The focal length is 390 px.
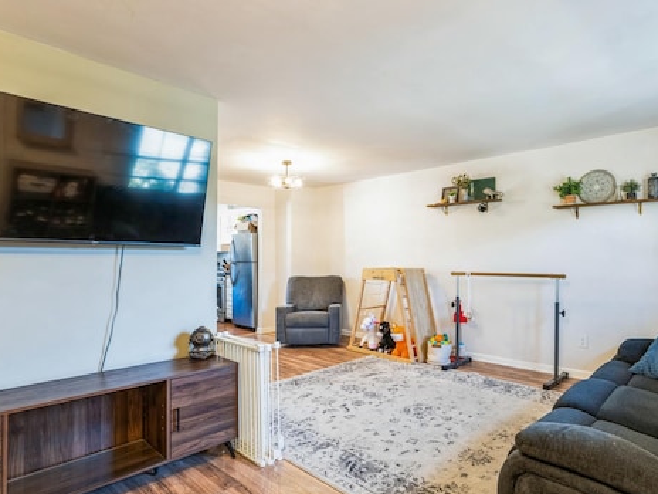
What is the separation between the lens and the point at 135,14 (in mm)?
1975

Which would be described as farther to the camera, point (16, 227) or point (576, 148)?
point (576, 148)

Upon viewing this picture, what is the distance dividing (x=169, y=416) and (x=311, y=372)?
2100 millimetres

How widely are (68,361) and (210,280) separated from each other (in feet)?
2.99

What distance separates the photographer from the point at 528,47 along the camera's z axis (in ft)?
6.81

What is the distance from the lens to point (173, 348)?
105 inches

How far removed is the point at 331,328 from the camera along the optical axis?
5.33 meters

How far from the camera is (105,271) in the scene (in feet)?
7.95

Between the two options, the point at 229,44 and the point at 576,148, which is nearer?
the point at 229,44

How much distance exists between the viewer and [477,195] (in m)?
4.44

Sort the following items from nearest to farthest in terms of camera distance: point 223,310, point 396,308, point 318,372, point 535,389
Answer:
point 535,389
point 318,372
point 396,308
point 223,310

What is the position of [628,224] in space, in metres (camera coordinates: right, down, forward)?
(2.77, -0.20, 3.38)

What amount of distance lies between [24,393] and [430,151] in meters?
3.76

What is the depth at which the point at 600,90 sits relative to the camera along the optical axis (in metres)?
2.54

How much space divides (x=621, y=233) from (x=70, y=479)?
14.5 ft

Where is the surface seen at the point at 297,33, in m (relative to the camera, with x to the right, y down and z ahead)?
(-0.15, -1.08, 2.06)

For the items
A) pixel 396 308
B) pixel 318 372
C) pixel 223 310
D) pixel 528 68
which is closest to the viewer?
pixel 528 68

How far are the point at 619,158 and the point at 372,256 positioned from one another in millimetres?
3172

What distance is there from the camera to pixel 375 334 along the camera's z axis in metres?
5.09

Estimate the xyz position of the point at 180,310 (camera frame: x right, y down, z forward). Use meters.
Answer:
(-0.96, 0.42, 2.70)

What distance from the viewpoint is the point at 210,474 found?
228 cm

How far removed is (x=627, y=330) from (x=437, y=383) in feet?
5.99

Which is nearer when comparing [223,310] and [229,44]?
[229,44]
